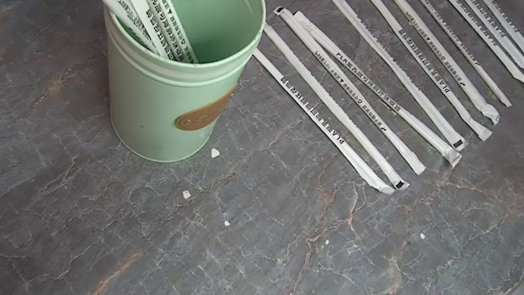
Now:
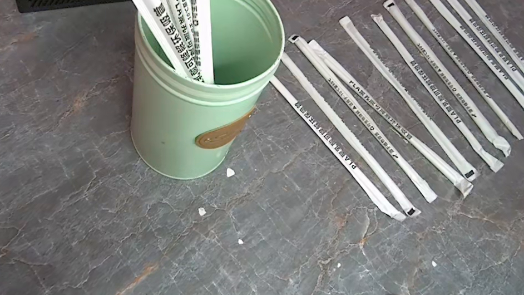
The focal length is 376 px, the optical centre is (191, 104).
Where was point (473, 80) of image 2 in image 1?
[462, 48]
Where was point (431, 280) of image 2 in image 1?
[420, 252]
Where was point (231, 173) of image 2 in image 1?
[215, 153]
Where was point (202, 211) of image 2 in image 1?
[187, 194]
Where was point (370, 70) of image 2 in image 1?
[357, 41]
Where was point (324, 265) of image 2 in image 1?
[312, 242]
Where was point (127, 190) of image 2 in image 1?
[107, 175]
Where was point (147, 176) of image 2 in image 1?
[129, 161]
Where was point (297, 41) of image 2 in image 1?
[283, 13]
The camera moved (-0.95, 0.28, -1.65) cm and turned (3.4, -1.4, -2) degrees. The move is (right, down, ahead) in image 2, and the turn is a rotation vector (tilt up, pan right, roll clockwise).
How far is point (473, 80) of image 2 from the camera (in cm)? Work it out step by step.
Match in image 1: (462, 48)
Lens distortion: small
With the camera's turn undone = (462, 48) rotated by (-3.4, 1.4, 2) degrees = (476, 80)
Disparity in x = 476 - 473 = 3 px, too small to triangulate
Estimated depth ≈ 49.9 cm
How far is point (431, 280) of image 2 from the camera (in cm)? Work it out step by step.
Match in image 1: (420, 252)
Lens distortion: small, but non-square pixels can throw off triangulation
Estimated depth ≈ 36.2 cm
